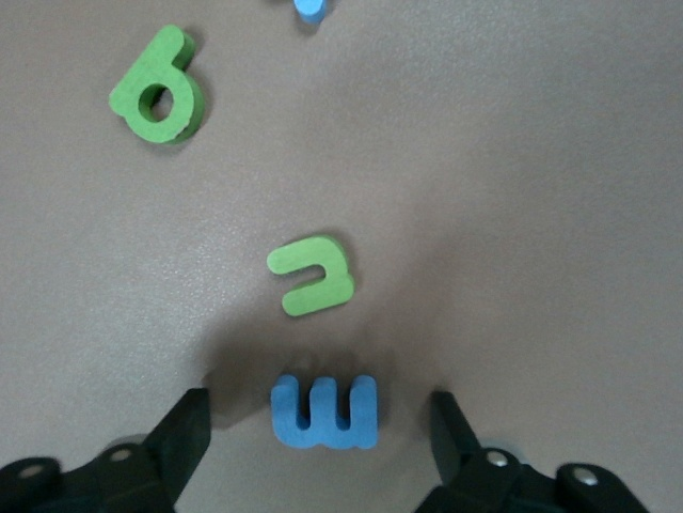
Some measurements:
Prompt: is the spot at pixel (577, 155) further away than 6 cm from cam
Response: yes

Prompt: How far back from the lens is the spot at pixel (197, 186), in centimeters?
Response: 13.7 cm

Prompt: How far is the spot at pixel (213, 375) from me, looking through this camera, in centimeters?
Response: 14.9 cm

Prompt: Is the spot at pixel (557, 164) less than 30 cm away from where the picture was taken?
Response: yes

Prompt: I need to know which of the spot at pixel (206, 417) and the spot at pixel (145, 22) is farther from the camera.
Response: the spot at pixel (206, 417)

